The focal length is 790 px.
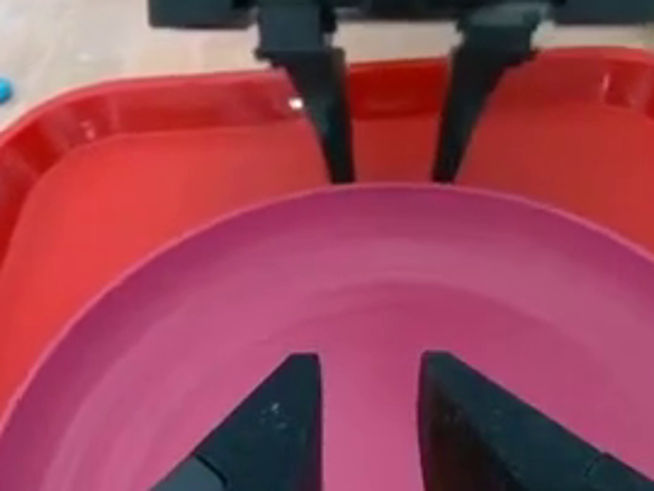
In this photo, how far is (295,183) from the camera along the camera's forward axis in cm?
36.7

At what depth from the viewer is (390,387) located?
11.03 inches

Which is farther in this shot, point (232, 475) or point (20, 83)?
point (20, 83)

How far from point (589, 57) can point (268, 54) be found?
17.2 cm

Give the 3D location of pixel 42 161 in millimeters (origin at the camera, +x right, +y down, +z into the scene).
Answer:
(-142, -42, 388)

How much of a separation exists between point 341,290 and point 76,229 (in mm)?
135

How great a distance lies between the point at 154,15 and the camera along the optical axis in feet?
0.948

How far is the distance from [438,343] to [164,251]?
0.370ft

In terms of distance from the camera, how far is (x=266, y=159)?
38.0 cm

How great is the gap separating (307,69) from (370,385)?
4.67 inches

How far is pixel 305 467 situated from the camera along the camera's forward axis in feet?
0.246

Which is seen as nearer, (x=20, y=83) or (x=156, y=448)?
(x=156, y=448)

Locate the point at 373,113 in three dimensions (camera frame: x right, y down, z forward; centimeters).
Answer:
(2.2, -6.6, 39.5)

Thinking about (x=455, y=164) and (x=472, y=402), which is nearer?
(x=472, y=402)

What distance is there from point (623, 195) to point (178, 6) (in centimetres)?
20.0

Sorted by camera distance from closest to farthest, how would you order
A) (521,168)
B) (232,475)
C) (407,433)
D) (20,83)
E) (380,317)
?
(232,475), (407,433), (380,317), (521,168), (20,83)

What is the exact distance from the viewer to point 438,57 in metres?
0.389

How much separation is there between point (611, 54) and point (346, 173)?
0.154 m

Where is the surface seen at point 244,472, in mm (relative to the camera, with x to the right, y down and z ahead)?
(-7, 20, 70)

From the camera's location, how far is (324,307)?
0.300 m

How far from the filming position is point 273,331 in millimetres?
296

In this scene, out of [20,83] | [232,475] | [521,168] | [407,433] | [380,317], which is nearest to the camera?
[232,475]

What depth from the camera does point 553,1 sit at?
11.18 inches
